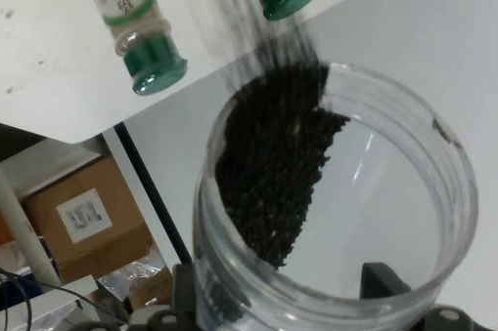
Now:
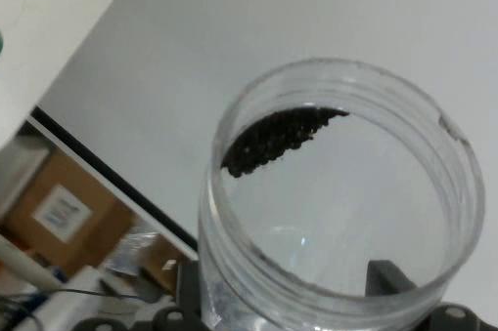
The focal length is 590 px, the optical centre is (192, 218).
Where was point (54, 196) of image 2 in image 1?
[85, 198]
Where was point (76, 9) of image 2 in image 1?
[207, 54]
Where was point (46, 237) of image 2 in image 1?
[60, 231]
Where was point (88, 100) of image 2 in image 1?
[162, 128]
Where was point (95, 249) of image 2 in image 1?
[102, 261]
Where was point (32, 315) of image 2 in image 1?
[29, 303]
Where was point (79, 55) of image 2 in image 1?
hidden
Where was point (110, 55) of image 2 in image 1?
[200, 98]
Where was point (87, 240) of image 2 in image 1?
[96, 250]
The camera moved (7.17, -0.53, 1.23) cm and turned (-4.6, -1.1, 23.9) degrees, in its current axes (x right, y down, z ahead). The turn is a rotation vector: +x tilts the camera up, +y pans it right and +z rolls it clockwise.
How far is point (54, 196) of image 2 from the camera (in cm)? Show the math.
In image 1: (85, 198)
Lens distortion: small
Without the rotation = (85, 198) rotated by (4.6, 1.1, -23.9) degrees = (87, 195)
Parallax in x = 87 - 54 = 33 px
Pixels from centre = 87 - 192 = -105 px
Depth = (focal length × move right - pixels from centre × move ahead) / parallax = (590 × 7.17 - (-105) × 1.23) / 33 = (4230.3 - (-129.15)) / 33 = 4359.45 / 33 = 132.1 cm
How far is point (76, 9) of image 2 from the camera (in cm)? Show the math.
In image 1: (207, 54)
Lens distortion: small
Without the rotation = (207, 54) rotated by (4.6, 1.1, -23.9) degrees = (139, 9)
Parallax in x = 139 - 76 = 63 px
Pixels from centre = 139 - 192 = -53 px
Depth = (focal length × move right - pixels from centre × move ahead) / parallax = (590 × 7.17 - (-53) × 1.23) / 63 = (4230.3 - (-65.19)) / 63 = 4295.49 / 63 = 68.2 cm
